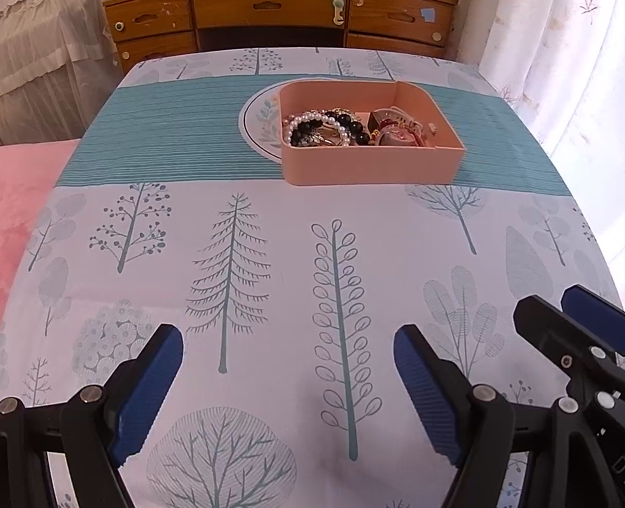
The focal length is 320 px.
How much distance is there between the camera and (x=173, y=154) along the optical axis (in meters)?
0.349

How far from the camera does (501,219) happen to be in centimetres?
31.9

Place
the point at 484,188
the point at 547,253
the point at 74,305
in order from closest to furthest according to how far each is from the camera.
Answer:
the point at 74,305
the point at 547,253
the point at 484,188

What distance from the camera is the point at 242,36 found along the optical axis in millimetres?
925

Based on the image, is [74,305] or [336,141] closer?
[74,305]

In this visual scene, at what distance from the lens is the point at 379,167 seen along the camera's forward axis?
0.314 m

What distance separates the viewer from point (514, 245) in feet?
0.986

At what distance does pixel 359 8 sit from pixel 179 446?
1.156 meters

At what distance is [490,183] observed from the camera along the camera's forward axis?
13.73 inches

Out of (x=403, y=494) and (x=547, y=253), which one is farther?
(x=547, y=253)

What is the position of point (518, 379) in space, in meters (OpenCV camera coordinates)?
(0.182, 0.111, 0.226)

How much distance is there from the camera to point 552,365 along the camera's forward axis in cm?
23.0

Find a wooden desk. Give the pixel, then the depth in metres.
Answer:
(276, 9), 0.837 metres

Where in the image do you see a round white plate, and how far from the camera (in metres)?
(257, 127), 0.380 metres

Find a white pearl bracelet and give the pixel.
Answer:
[311,117]

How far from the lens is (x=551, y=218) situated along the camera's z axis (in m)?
0.326

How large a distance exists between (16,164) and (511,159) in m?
1.062

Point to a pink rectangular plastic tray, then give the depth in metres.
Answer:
(371, 168), 0.314 metres

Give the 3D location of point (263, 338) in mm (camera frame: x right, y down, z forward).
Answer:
(-37, 65, 241)

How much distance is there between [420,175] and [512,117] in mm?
305

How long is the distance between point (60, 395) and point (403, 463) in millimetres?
279
